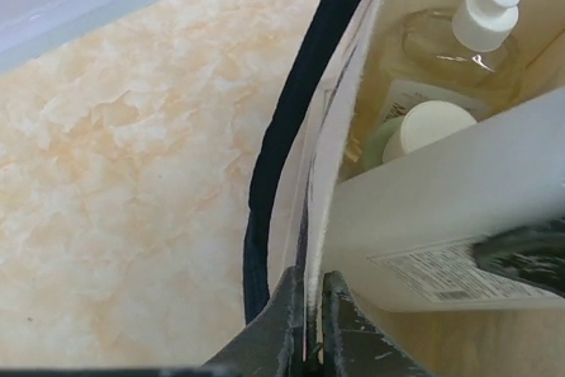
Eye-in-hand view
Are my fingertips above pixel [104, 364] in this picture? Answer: Yes.
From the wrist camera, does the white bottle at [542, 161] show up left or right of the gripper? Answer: Right, I think.
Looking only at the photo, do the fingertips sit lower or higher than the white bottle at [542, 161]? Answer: The fingertips are lower in the photo.
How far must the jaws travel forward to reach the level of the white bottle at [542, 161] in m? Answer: About 0.023m, forward only.
